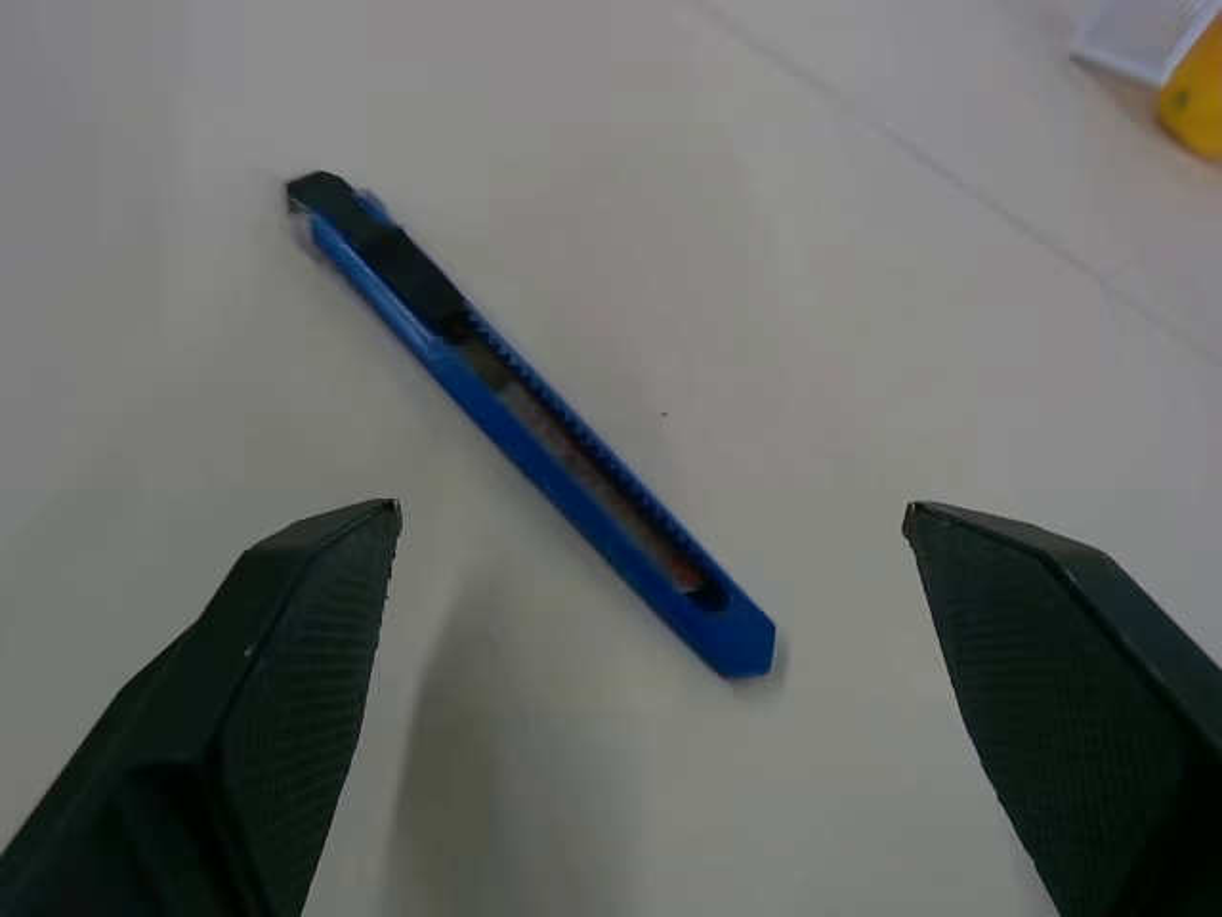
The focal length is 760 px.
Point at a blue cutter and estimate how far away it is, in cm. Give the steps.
Pixel: (346, 228)
Endpoints: (300, 179), (766, 669)
Span in pixels = sqrt((766 - 300)^2 + (669 - 179)^2) = 676 px
Physical span: about 12.6 cm
Depth = focal length * physical span / span in pixels = 760 * 12.6 / 676 = 14.2 cm
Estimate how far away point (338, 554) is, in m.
0.080
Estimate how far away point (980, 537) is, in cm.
8.4
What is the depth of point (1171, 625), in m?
0.064
